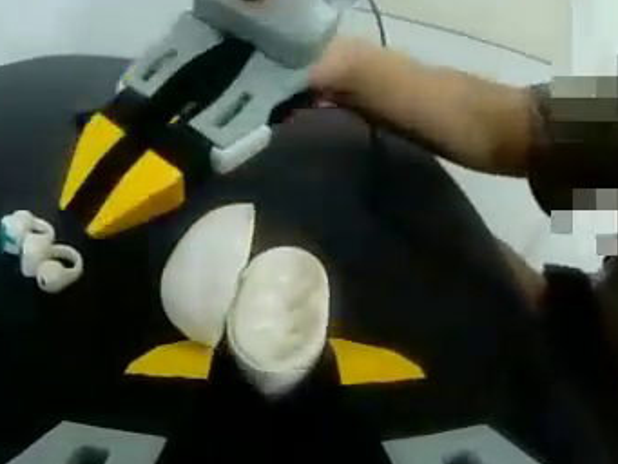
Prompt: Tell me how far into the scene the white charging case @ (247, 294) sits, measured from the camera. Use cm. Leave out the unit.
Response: 10.2

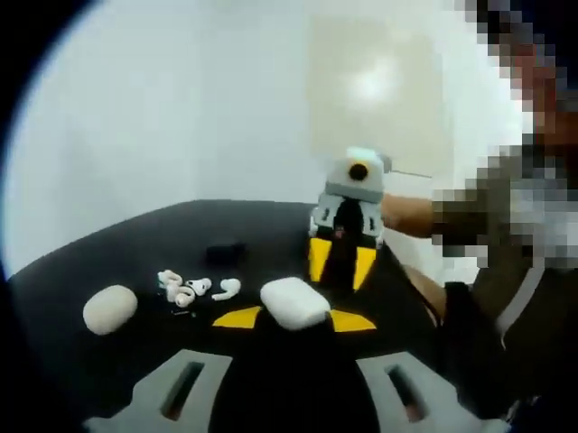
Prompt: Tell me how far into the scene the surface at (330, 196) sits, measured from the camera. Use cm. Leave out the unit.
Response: 24.8

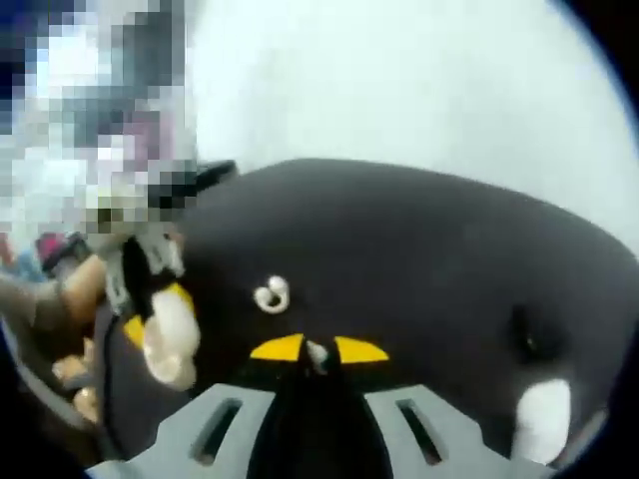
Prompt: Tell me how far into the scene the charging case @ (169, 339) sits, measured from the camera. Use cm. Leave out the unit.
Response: 9.0

